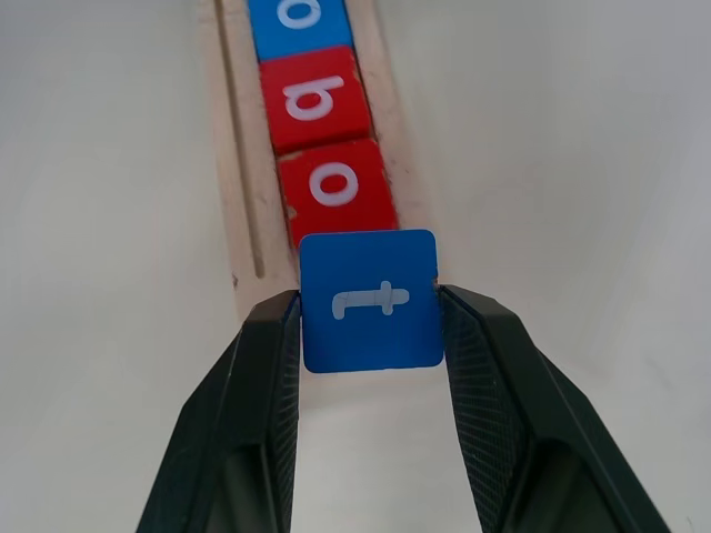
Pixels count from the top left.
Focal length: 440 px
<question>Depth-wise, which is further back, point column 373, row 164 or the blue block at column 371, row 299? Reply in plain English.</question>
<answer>Point column 373, row 164 lies farther out.</answer>
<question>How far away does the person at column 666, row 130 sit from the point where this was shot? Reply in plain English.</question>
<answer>This image doesn't seem to have a person in it.</answer>
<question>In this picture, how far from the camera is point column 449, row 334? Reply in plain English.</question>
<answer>Looks like 0.092 m.</answer>
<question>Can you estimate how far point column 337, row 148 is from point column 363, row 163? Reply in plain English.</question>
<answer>Just about 0.010 m.</answer>
